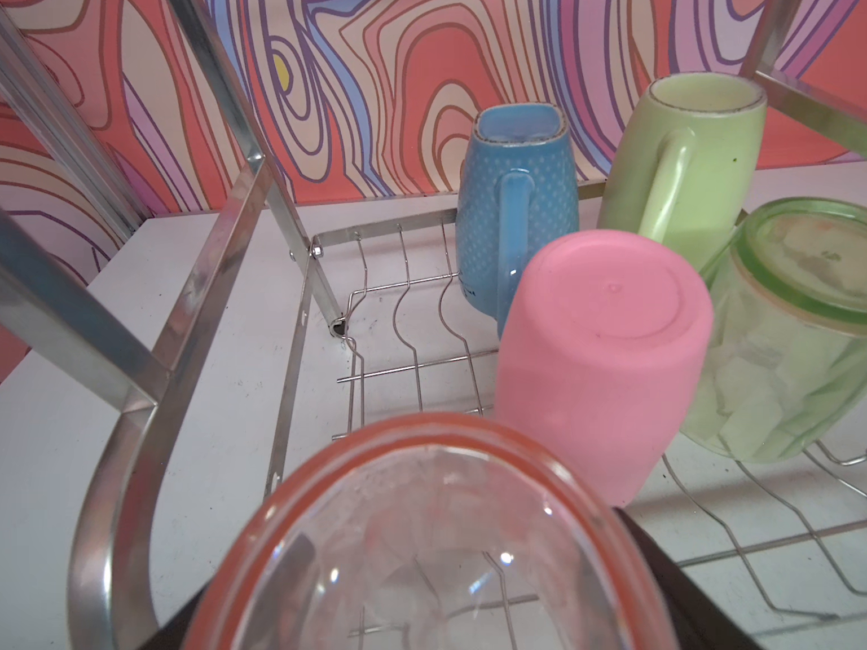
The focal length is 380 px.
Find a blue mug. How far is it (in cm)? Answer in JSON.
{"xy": [518, 208], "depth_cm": 19.2}
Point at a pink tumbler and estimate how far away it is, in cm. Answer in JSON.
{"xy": [604, 340], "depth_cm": 11.1}
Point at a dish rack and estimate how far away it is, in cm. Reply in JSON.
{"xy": [74, 328], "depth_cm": 9.4}
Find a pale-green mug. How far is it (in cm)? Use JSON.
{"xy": [683, 168], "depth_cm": 19.6}
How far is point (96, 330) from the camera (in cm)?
9.9
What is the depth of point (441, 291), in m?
0.356
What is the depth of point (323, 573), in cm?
6.7
